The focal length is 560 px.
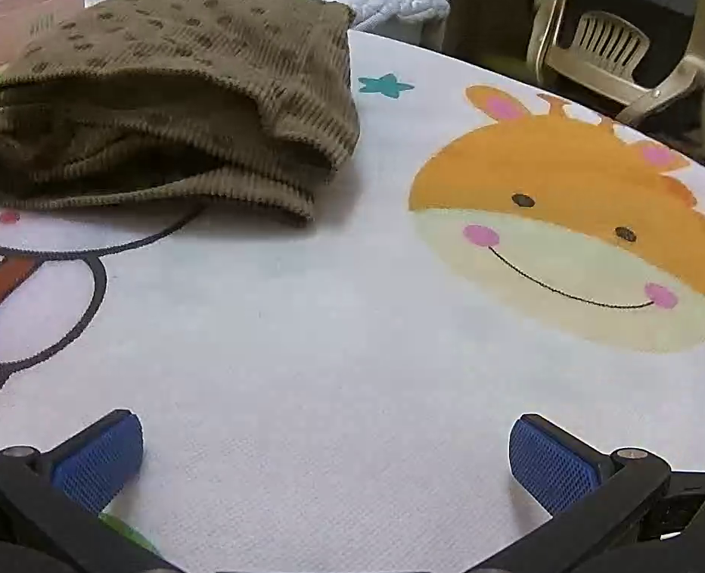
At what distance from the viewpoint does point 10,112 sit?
22.0cm

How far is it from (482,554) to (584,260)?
0.155 meters

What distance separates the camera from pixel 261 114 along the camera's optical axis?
23.3 centimetres

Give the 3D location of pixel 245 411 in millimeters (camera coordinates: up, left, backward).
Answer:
(-35, 30, -154)

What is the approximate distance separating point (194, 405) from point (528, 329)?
0.118 m

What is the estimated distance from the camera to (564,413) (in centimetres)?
16.6

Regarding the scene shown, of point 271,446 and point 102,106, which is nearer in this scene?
point 271,446

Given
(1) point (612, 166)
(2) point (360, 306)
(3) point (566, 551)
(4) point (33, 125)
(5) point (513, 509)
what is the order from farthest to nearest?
(1) point (612, 166) → (4) point (33, 125) → (2) point (360, 306) → (5) point (513, 509) → (3) point (566, 551)

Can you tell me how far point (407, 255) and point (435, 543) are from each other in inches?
4.90

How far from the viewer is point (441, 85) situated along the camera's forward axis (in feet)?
1.375

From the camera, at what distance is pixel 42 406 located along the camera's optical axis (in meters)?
0.143

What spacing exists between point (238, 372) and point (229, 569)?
2.53 inches

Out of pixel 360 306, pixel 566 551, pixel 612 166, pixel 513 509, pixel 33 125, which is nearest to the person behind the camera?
pixel 566 551

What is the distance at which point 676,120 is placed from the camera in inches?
38.76

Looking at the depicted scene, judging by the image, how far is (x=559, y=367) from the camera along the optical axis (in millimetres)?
183

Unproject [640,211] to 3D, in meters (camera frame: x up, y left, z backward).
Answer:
(0.043, -0.164, -0.291)

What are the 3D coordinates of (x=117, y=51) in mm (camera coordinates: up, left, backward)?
(108, 106, -227)

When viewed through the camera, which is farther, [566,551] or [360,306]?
[360,306]

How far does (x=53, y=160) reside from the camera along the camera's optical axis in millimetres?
227

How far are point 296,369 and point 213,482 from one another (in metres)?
0.047

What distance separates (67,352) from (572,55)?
121.0 centimetres

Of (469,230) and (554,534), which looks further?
(469,230)

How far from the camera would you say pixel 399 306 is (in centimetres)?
20.1
